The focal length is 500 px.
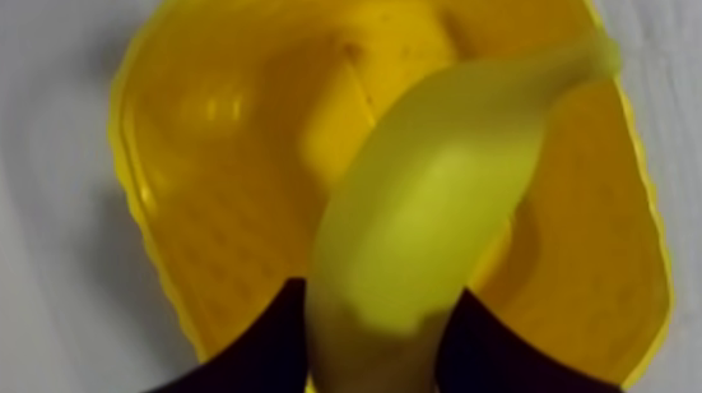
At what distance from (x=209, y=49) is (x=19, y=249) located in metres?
0.294

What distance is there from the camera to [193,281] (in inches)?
8.19

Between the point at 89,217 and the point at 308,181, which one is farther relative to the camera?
the point at 89,217

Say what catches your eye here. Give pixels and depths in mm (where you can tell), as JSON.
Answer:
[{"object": "yellow banana", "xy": [445, 199]}, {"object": "open yellow basket", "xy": [190, 148], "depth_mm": 229}]

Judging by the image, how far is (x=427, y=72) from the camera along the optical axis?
264mm

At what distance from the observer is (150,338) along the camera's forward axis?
13.55 inches

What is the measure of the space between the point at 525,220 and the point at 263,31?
0.175m

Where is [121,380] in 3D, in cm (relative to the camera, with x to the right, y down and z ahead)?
(-19.3, 15.3, 35.9)

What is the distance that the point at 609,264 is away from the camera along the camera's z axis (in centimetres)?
19.2

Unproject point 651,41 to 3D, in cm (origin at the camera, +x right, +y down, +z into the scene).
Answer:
(18.0, -9.3, 24.5)

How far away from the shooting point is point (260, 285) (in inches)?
9.82

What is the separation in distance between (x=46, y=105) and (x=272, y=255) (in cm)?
22.7

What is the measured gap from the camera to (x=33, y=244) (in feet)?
1.155

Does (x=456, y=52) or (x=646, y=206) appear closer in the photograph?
(x=646, y=206)

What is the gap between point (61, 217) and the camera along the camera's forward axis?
340 millimetres

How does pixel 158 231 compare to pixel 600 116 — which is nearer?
pixel 600 116

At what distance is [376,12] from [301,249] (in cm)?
14.1

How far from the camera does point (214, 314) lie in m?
0.213
